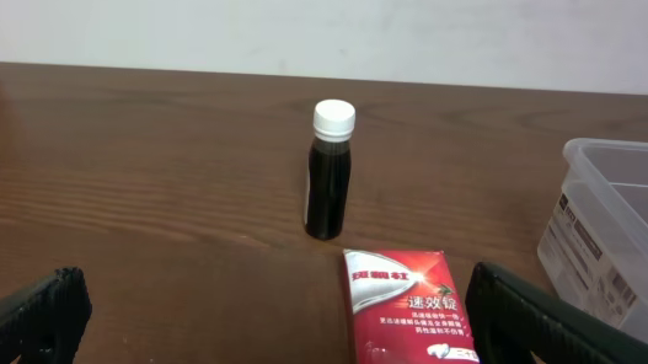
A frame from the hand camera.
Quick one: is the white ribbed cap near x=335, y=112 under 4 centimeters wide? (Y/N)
Y
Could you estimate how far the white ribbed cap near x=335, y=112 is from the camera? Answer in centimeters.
28.8 centimeters
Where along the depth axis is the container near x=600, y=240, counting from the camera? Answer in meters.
0.242 meters
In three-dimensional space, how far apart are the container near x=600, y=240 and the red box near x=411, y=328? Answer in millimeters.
131 millimeters
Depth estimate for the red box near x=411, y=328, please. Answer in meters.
0.227 meters
